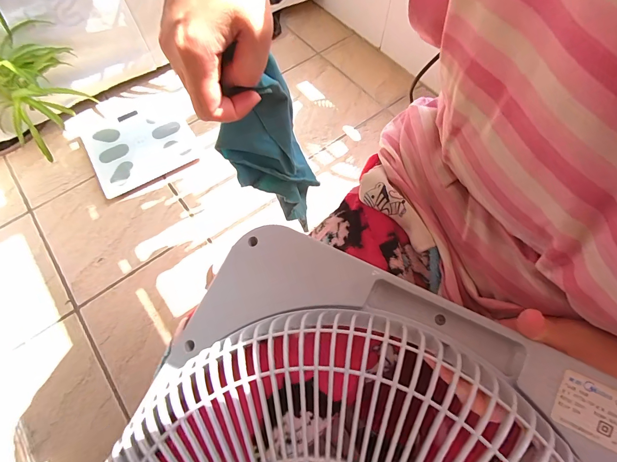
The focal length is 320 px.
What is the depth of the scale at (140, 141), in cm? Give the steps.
Endpoints: (90, 160), (185, 116)
Actual size ≈ 27.9 cm
Apparent size = sqrt((185 - 90)^2 + (160 - 116)^2) = 105 px
Distance = focal length * actual size / apparent size = 320 * 27.9 / 105 = 85.0 cm
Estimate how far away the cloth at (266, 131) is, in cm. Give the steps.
Endpoints: (258, 83), (306, 230)
Actual size ≈ 15.2 cm
Apparent size = sqrt((306 - 258)^2 + (230 - 83)^2) = 155 px
Distance = focal length * actual size / apparent size = 320 * 15.2 / 155 = 31.4 cm
